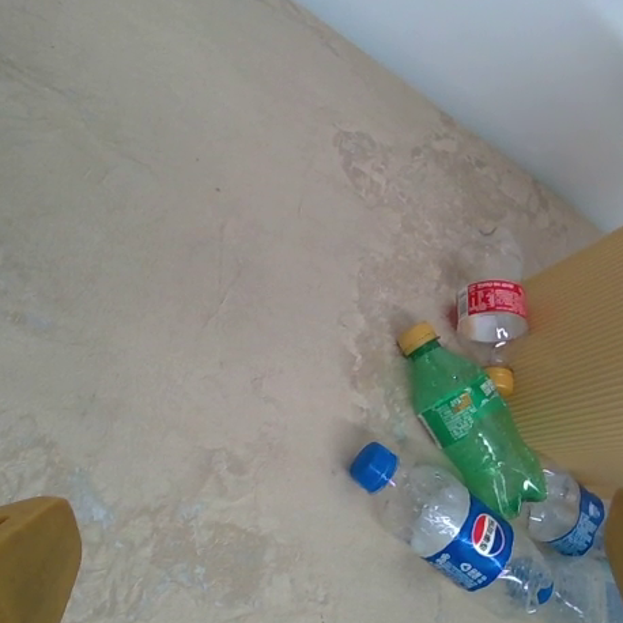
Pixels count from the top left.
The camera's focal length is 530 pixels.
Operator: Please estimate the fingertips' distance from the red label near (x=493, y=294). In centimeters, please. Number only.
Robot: 39.6
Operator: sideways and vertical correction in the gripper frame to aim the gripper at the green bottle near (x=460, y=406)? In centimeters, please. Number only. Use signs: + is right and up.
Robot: (+9.3, -15.8)
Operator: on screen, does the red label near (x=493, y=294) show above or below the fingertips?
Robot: above
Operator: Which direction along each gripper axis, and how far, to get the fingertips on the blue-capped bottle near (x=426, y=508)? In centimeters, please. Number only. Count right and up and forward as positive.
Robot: (+6.0, -19.0, +19.0)
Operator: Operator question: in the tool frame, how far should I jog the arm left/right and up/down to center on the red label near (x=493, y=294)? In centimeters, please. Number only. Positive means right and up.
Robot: (+13.6, -10.9)
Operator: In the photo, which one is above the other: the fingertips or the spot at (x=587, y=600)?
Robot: the fingertips
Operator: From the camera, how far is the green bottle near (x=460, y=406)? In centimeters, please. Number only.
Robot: 39.6
